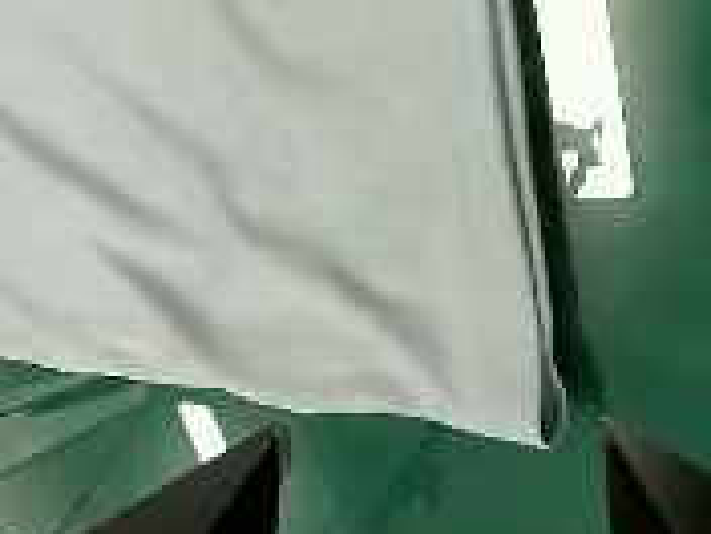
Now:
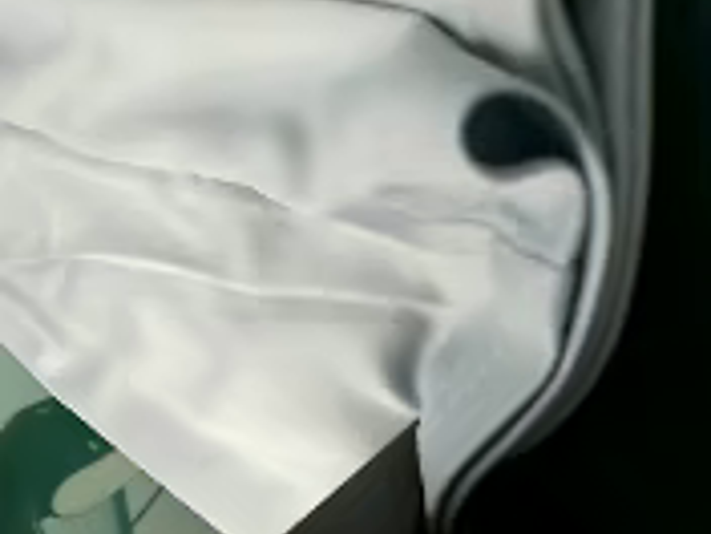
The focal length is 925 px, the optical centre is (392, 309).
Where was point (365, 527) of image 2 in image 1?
on the gripper
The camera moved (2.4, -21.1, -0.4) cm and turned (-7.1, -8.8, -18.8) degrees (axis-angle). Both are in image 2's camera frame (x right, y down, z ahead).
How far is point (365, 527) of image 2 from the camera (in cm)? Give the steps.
In image 1: it moves with the camera, so can't triangulate
Depth ≈ 12.1 cm
